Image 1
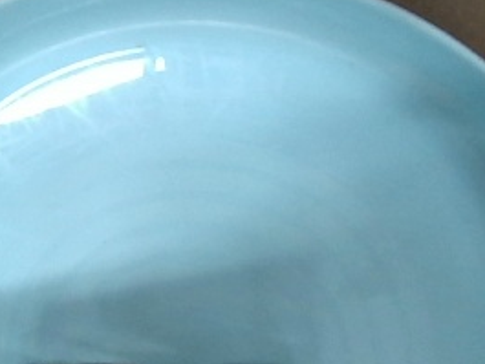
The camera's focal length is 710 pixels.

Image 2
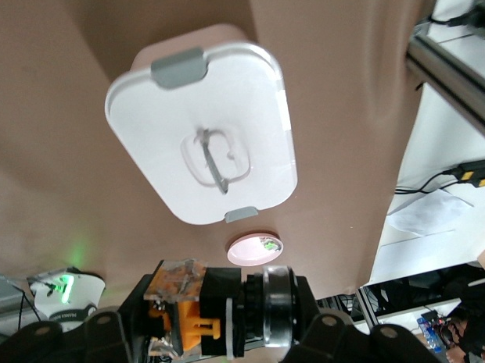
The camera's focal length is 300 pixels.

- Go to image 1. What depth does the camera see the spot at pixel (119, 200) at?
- approx. 153 mm
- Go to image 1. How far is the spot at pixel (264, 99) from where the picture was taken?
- approx. 147 mm
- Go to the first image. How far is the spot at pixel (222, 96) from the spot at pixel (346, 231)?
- approx. 40 mm
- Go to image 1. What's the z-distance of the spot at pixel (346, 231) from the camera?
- approx. 156 mm
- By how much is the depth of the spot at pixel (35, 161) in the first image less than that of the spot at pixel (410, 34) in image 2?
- 383 mm
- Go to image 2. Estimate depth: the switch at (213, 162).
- approx. 479 mm
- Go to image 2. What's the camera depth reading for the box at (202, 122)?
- approx. 421 mm
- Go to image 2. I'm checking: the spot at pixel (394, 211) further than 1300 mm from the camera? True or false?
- false
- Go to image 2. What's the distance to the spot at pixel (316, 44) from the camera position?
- approx. 522 mm
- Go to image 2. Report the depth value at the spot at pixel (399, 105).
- approx. 649 mm
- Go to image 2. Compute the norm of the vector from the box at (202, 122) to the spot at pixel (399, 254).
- approx. 1147 mm
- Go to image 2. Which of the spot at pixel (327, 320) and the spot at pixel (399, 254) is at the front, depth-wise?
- the spot at pixel (327, 320)
